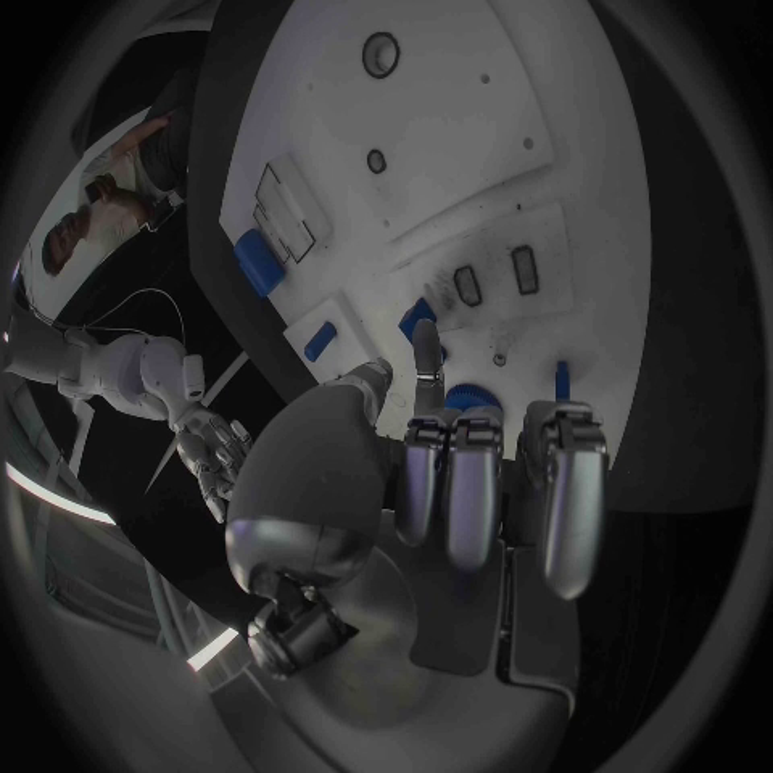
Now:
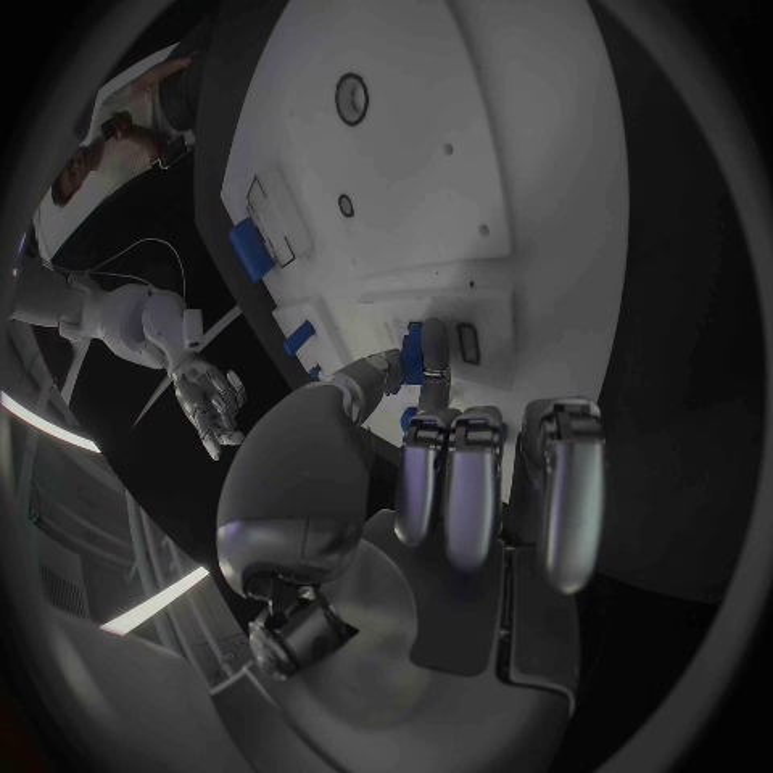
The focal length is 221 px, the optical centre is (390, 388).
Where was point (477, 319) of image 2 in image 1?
[533, 237]
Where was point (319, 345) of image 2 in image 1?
[342, 344]
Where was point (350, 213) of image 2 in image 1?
[381, 168]
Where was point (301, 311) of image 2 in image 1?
[320, 313]
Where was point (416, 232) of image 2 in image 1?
[459, 163]
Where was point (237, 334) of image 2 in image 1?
[243, 385]
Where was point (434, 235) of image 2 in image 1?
[479, 161]
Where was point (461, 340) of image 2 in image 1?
[516, 269]
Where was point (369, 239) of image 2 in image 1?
[405, 188]
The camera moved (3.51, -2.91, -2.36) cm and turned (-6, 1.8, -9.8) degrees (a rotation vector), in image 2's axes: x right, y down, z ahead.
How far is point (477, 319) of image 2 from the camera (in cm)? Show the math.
Same point in image 1: (533, 237)
Lens distortion: too large to triangulate
Depth by eye ≈ 11.0 cm
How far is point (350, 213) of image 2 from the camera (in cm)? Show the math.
Same point in image 1: (381, 168)
Lens distortion: too large to triangulate
Depth by eye ≈ 11.8 cm
